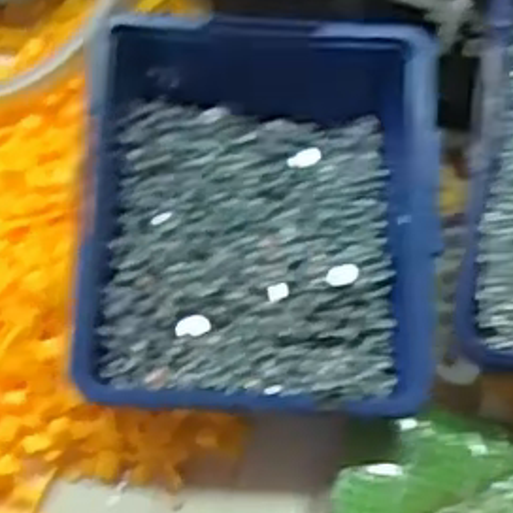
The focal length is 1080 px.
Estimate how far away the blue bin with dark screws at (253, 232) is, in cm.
38.3
